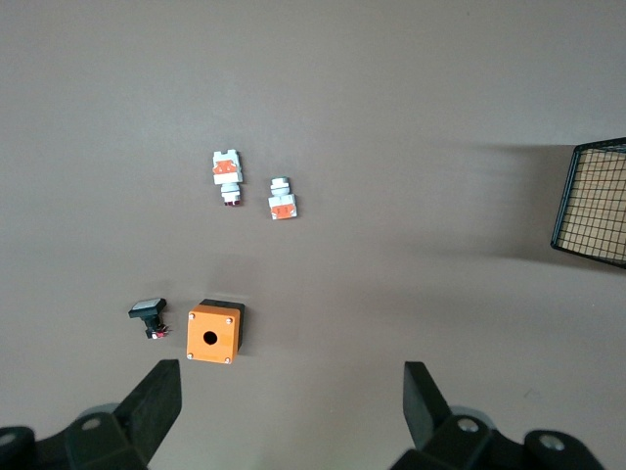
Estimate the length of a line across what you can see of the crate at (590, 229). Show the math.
Real size ≈ 16.5 cm
Edge pixels: (588, 144), (588, 258)
Apparent size = 258 - 144 = 114 px
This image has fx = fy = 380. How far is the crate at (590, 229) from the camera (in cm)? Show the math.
Distance from the camera = focal length * real size / apparent size = 380 * 16.5 / 114 = 55.0 cm
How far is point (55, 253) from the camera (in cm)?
63.2
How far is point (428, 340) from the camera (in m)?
0.620
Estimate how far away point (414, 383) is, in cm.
13.4
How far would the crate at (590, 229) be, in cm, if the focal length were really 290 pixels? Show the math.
Distance from the camera = focal length * real size / apparent size = 290 * 16.5 / 114 = 42.0 cm
